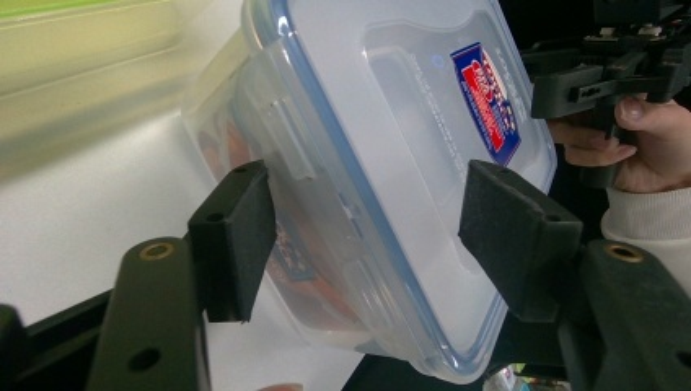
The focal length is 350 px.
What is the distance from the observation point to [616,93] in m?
0.20

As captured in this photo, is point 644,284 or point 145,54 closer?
point 644,284

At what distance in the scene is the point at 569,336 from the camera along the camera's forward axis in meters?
0.07

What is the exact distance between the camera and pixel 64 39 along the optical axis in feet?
0.38

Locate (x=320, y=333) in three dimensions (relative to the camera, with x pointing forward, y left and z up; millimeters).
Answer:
(143, 10, -56)

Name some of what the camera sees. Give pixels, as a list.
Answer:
- container (383, 163)

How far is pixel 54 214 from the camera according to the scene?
0.329ft

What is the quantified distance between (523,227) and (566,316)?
2.0 centimetres

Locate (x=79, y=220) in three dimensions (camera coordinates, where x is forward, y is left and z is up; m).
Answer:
(0.104, 0.078, -0.008)

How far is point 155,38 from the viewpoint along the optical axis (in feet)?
0.45

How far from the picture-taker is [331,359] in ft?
0.49

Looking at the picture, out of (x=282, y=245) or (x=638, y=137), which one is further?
(x=638, y=137)

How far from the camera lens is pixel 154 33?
0.450 ft

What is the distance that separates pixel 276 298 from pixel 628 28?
283mm

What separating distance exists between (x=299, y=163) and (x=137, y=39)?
9.0 centimetres

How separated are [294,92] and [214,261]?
0.05 meters

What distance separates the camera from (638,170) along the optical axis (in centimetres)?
26.6

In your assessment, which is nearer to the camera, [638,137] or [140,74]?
[140,74]
